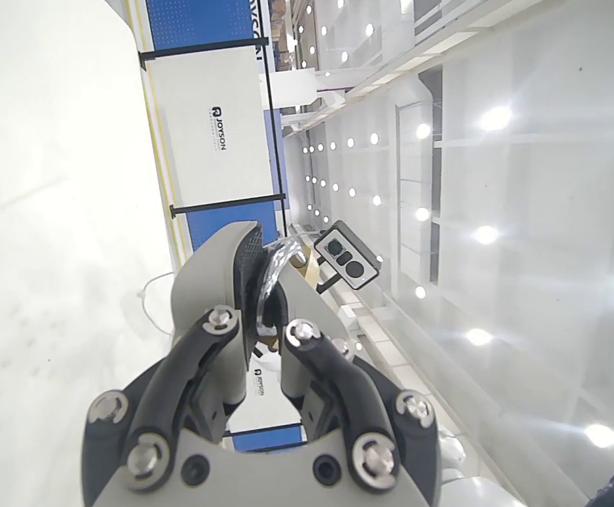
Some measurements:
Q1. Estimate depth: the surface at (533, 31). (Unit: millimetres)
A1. 5120mm or so.

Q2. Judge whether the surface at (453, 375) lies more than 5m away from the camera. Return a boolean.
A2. True

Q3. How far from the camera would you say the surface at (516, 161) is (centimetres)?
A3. Maybe 578cm.

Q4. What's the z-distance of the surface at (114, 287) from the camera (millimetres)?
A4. I'd estimate 380mm.

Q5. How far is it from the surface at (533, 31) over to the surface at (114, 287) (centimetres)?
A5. roughly 711cm

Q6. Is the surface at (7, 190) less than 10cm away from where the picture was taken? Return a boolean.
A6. False

